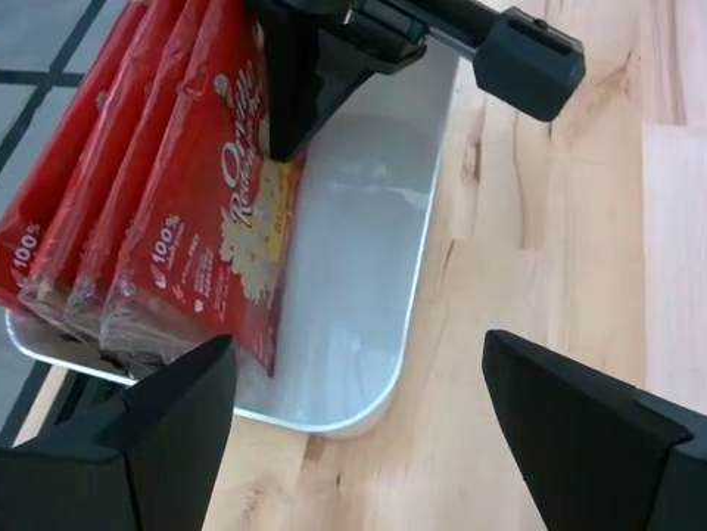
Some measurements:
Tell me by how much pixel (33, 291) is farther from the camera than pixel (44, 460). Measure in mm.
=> 85 mm
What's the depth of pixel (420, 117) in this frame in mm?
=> 278 mm
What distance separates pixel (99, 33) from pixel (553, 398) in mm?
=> 2098 mm
